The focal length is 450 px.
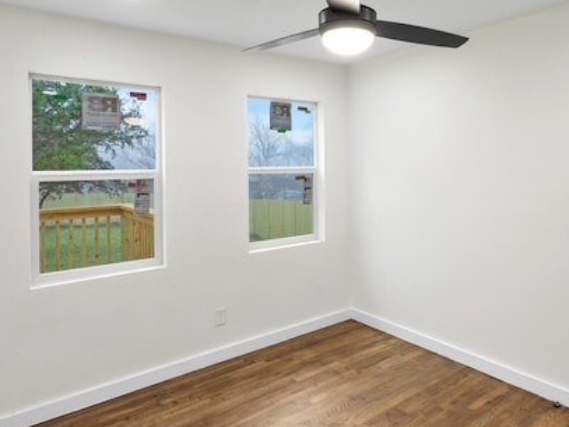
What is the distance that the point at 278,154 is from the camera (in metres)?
3.89

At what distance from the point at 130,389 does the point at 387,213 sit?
229 cm

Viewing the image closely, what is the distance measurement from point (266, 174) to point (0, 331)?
6.62ft

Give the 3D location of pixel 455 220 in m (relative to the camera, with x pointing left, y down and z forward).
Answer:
(-1.28, 0.05, 3.22)

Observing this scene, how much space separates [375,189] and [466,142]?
3.32 feet

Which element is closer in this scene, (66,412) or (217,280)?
(66,412)

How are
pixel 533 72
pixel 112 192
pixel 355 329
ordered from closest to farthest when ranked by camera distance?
pixel 533 72 → pixel 112 192 → pixel 355 329

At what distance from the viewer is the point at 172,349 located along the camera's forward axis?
335 centimetres

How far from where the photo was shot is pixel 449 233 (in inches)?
129

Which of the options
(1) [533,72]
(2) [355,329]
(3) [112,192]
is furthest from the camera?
(2) [355,329]

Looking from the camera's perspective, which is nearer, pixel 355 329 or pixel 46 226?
pixel 46 226

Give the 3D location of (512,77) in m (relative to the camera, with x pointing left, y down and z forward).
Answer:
(-1.50, -0.89, 2.72)

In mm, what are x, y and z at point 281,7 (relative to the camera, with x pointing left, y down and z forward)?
(13, -1210, 2562)

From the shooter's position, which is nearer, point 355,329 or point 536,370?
point 536,370

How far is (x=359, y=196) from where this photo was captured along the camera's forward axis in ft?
13.4

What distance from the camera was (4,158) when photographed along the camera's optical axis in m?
2.70

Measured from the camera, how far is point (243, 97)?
3493 millimetres

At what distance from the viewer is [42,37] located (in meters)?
2.73

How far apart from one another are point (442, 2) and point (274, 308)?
2.64m

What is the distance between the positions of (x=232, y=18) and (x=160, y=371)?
240 centimetres

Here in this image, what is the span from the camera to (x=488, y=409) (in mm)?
2662

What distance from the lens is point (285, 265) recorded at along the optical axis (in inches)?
152

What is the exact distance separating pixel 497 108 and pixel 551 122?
39 cm
